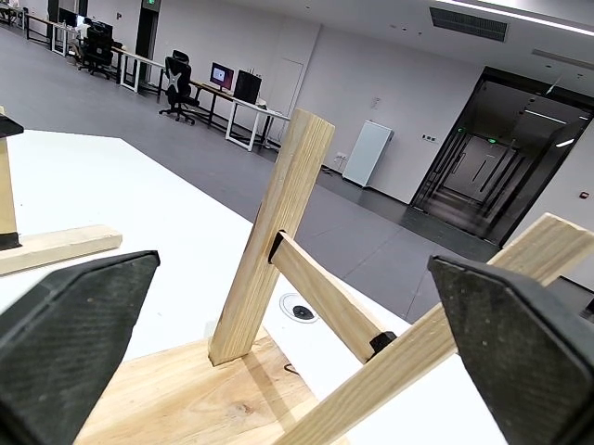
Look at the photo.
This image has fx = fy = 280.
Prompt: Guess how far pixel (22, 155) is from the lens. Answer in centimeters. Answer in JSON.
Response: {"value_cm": 48.6}

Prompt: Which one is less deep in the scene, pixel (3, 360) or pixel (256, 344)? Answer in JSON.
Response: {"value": "pixel (3, 360)"}

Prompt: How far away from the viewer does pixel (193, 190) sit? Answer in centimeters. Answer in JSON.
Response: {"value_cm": 62.6}

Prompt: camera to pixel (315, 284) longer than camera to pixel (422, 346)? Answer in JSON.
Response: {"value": true}

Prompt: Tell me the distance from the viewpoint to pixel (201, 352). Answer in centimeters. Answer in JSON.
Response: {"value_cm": 24.6}

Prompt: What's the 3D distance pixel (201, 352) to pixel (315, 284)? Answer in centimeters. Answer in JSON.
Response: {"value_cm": 12.8}

